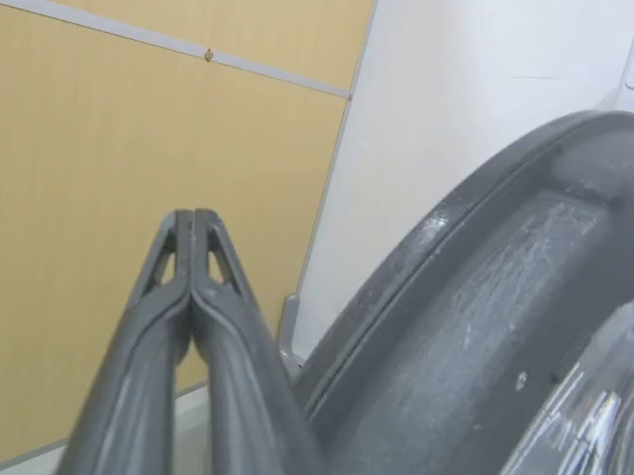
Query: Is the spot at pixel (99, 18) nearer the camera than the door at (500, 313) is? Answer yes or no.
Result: no
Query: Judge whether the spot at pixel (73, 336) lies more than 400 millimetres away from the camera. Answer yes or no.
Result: yes
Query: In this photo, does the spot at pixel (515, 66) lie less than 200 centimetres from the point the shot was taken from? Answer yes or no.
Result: yes
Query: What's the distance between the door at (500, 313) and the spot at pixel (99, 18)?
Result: It comes to 0.591 metres.
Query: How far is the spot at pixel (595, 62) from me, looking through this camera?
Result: 0.941 metres, roughly.
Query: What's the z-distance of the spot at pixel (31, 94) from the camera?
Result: The camera is 0.508 metres from the spot at pixel (31, 94).
